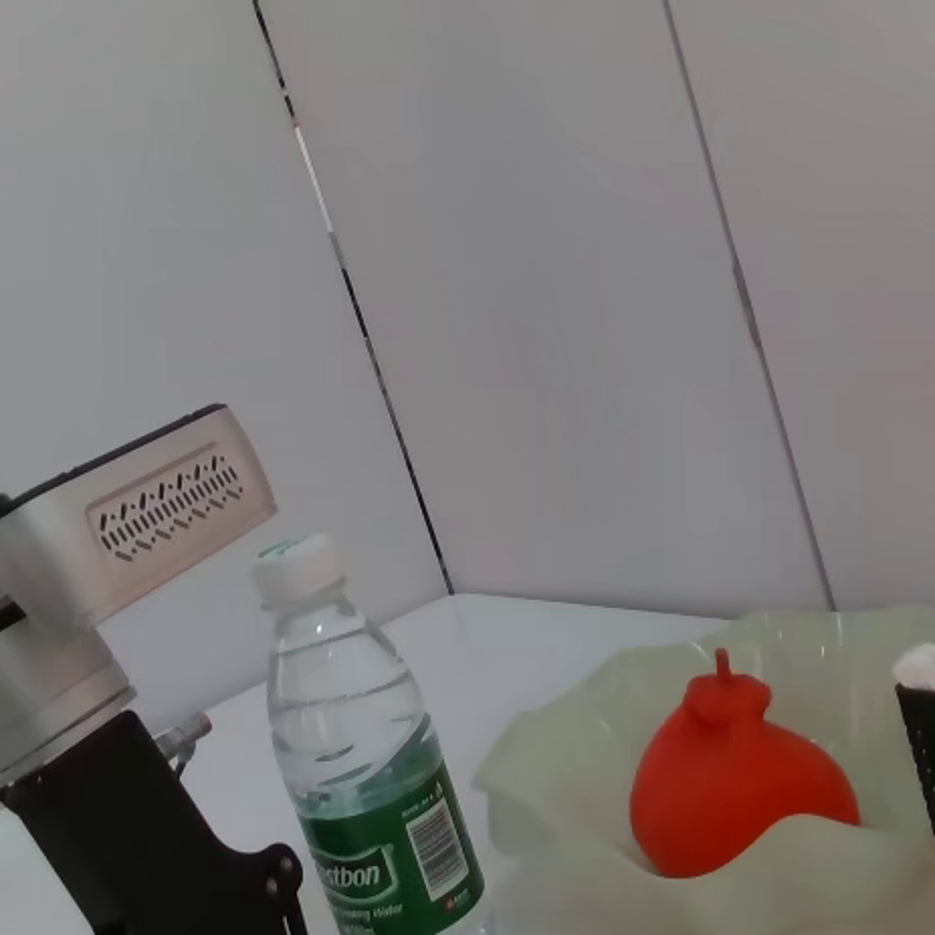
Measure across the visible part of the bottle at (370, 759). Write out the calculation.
True size: about 5.9 cm
Edge pixels: (287, 787), (437, 738)
Size in pixels = sqrt((437 - 287)^2 + (787 - 738)^2) = 158 px
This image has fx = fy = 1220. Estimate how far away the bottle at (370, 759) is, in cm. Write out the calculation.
Distance = focal length * true size / size in pixels = 1220 * 5.9 / 158 = 45.6 cm
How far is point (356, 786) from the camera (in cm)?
44.8
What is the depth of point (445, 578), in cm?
105.3
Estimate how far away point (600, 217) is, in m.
0.74
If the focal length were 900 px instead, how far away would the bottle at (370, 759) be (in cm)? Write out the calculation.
Distance = focal length * true size / size in pixels = 900 * 5.9 / 158 = 33.6 cm
